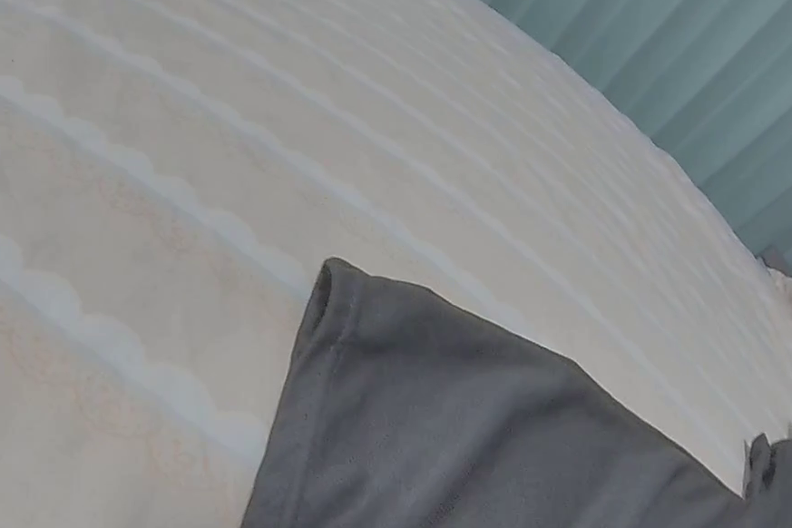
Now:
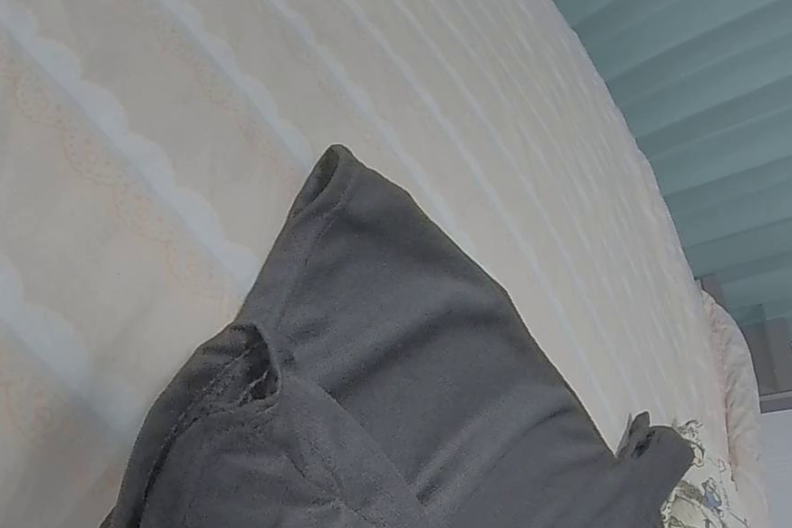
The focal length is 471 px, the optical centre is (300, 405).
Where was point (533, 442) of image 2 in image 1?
[653, 524]
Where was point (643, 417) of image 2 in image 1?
[760, 440]
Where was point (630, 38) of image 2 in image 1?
[610, 41]
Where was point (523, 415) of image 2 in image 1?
[634, 498]
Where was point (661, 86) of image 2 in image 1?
[656, 77]
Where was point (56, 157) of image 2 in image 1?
[4, 367]
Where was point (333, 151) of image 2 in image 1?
[327, 267]
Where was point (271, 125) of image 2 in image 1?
[251, 258]
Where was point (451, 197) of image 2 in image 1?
[482, 272]
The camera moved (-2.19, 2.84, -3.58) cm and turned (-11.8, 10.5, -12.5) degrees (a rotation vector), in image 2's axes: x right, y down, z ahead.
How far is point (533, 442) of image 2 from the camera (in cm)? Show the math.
Same point in image 1: (653, 524)
Lens distortion: too large to triangulate
Estimated depth: about 29.9 cm
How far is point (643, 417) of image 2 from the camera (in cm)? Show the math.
Same point in image 1: (760, 440)
Lens distortion: too large to triangulate
Estimated depth: about 43.4 cm
